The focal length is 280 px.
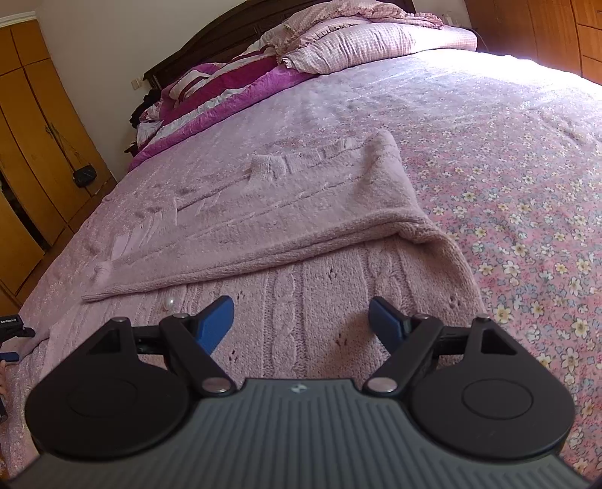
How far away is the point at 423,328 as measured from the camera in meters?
0.082

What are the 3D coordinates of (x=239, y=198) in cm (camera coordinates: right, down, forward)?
(-6.7, -4.1, 30.5)

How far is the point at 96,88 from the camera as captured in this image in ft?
5.711

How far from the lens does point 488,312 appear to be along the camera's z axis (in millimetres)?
125

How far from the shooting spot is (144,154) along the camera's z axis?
1.220 m

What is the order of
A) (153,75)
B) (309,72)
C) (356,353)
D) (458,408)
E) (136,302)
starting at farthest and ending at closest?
(153,75) → (309,72) → (136,302) → (356,353) → (458,408)

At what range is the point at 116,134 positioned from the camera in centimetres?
203.0

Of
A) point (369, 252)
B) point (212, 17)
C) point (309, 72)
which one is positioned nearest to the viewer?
point (369, 252)

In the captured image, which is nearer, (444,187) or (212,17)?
(444,187)

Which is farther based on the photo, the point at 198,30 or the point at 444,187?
the point at 198,30

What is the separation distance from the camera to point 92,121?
1928 mm

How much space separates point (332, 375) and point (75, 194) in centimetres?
255.2

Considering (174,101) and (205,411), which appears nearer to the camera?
(205,411)

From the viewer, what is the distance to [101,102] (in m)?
1.831

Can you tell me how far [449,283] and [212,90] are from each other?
166.1 cm

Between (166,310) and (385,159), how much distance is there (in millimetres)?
239

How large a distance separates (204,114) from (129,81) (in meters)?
1.398

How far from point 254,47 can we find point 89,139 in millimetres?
1782

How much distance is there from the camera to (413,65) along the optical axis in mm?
737

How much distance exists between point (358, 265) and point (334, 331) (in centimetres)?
5.0

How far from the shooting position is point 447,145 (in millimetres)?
271

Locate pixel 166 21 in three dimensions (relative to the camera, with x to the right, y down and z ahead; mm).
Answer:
(-1016, -1631, 1489)

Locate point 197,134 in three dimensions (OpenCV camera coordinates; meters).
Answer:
(-0.444, -0.443, 1.111)
